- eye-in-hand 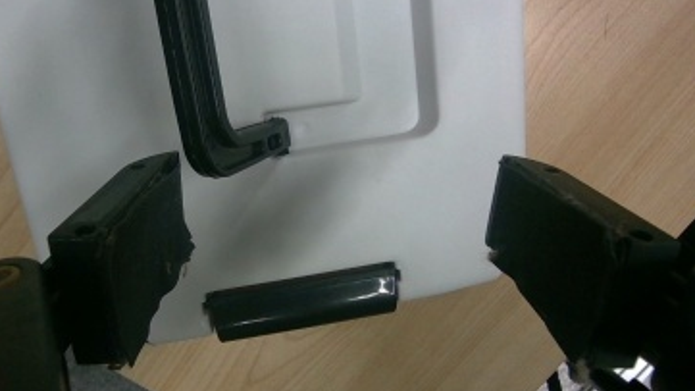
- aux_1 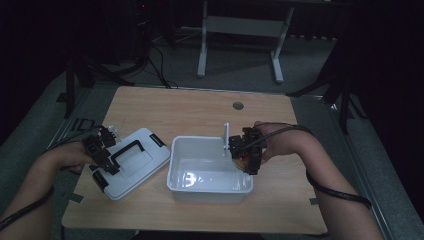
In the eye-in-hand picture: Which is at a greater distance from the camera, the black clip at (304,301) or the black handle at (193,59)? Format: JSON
{"answer": "black clip"}
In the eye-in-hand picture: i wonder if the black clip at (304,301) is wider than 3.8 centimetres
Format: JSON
{"answer": false}
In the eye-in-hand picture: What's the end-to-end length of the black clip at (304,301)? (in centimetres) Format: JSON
{"answer_cm": 6.8}
